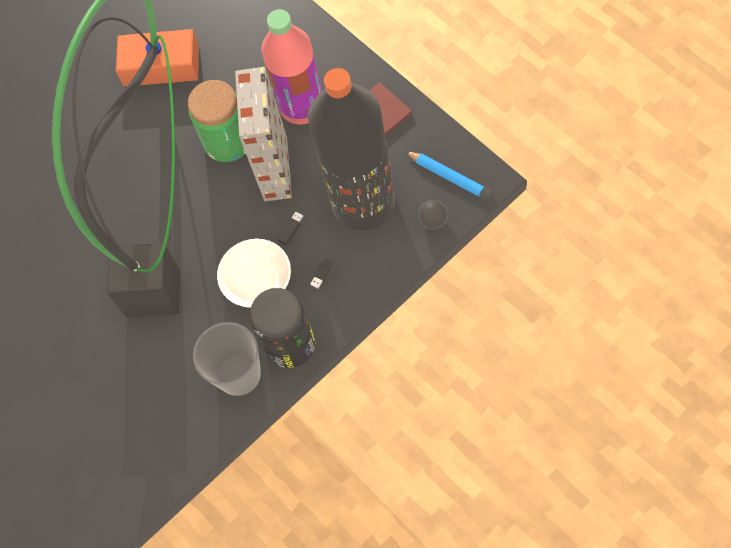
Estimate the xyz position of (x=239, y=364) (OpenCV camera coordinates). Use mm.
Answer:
(-165, 119, 1532)

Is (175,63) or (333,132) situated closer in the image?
(333,132)

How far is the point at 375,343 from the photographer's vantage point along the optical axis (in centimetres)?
223.1

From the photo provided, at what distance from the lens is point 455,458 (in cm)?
213.1

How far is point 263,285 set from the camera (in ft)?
5.161

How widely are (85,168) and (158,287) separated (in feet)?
0.625

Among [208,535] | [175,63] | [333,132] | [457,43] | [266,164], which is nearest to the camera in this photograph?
[333,132]

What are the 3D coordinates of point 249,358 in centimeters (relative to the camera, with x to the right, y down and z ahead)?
(-15.2, 11.1, 153.4)

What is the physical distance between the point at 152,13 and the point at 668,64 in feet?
3.933

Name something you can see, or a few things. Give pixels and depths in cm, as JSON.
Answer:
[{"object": "box", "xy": [263, 133], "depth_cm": 145.9}, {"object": "bottle", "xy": [290, 67], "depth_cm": 153.6}]

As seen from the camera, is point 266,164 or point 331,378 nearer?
point 266,164

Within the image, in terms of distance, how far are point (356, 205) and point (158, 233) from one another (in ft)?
0.964

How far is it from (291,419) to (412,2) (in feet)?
3.123

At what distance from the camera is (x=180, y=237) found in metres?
1.617

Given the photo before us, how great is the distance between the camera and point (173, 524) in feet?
6.993

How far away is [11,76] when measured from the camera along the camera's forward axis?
1.748m

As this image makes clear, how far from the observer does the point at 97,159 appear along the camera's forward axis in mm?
1678

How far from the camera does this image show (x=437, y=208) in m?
1.555
